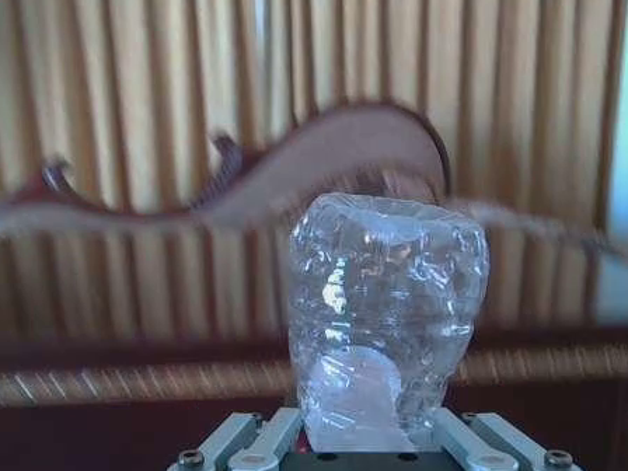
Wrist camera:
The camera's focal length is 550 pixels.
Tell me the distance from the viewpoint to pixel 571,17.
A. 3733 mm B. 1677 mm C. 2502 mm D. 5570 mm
C
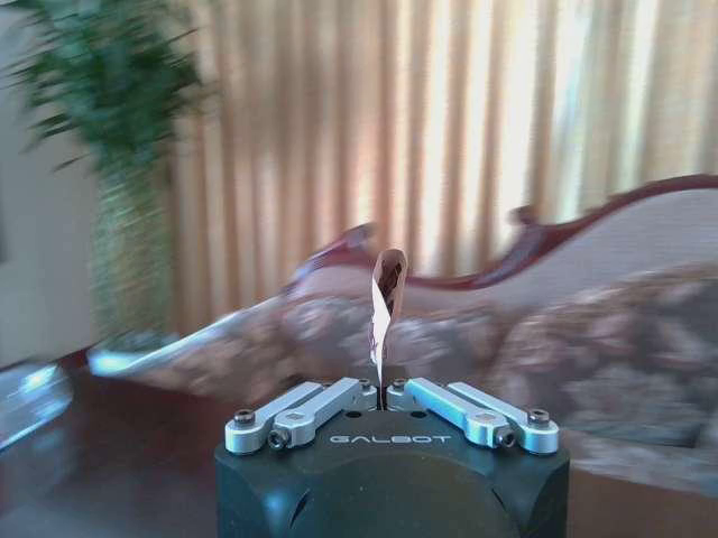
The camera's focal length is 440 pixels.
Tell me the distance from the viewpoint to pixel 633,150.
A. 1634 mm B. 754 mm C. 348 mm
A
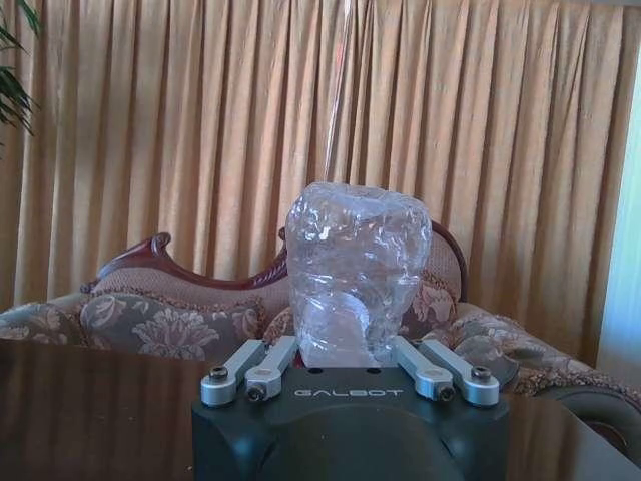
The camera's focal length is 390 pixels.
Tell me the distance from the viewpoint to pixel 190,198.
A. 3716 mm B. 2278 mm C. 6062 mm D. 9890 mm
B
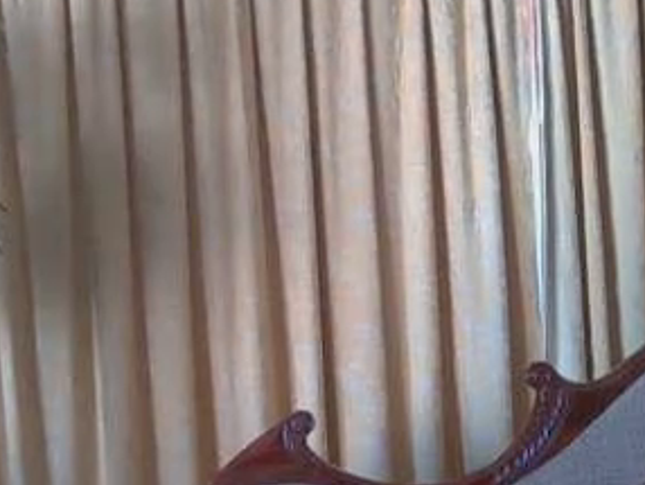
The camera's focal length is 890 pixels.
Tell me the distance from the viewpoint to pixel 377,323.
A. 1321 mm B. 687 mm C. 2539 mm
C
